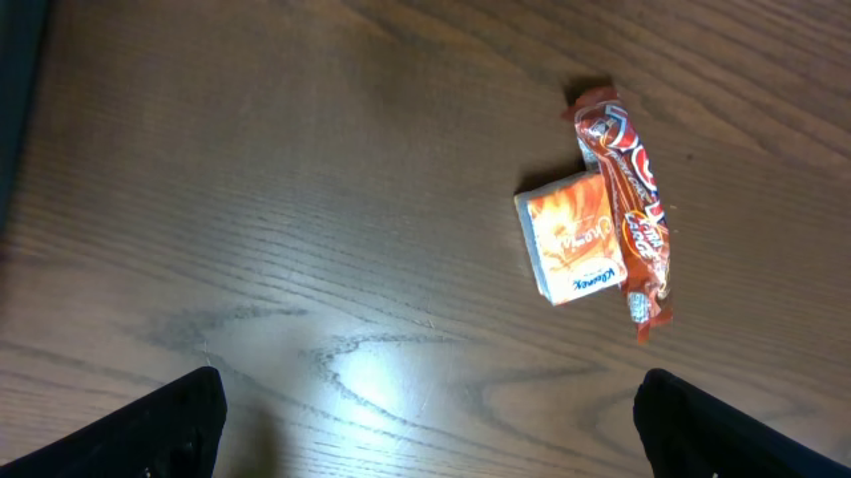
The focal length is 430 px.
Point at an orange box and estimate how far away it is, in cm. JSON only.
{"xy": [563, 210], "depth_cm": 25.9}
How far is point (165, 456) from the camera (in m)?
0.079
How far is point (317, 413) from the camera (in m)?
0.303
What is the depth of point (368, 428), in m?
0.310
